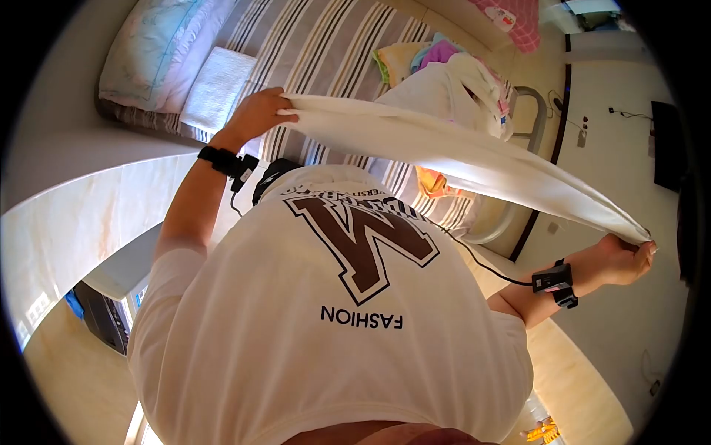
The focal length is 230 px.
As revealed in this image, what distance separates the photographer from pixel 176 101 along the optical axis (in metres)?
0.549

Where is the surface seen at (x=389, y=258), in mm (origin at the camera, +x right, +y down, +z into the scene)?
(37, 25, 204)

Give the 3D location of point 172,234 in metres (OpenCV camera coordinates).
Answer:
(-0.253, 0.006, 0.253)

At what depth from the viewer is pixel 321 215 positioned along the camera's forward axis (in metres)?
0.216

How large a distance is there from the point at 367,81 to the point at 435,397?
87.2cm

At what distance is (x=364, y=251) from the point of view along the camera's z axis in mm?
200

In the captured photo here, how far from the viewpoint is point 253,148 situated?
750 millimetres

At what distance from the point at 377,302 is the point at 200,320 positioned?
14.2 cm

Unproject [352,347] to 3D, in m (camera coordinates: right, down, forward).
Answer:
(0.002, 0.083, 0.147)

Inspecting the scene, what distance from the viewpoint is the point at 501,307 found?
0.298 m

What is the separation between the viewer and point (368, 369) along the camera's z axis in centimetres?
13.8

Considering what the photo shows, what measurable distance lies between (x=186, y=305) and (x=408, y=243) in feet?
0.705

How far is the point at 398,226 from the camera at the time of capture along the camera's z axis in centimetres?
23.5

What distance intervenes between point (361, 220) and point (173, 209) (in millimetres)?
268

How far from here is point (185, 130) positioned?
65.0 cm

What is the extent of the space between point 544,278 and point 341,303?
279 millimetres

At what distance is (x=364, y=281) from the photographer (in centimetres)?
18.2

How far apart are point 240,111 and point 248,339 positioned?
13.22 inches
